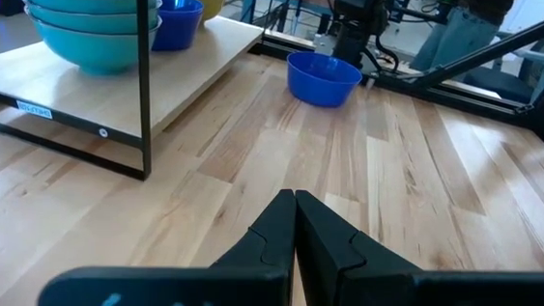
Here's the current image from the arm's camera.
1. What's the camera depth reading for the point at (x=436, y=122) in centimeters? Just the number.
52.2
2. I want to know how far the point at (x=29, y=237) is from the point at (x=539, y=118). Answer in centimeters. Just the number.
75.3
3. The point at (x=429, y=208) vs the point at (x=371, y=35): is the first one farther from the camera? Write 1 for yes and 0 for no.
0
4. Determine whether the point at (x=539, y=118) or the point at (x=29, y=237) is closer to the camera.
point at (x=29, y=237)
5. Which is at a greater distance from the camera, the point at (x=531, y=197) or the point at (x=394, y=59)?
point at (x=394, y=59)
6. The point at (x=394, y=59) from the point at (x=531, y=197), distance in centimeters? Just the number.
34.1
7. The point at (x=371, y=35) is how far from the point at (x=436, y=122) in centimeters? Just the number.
20.7
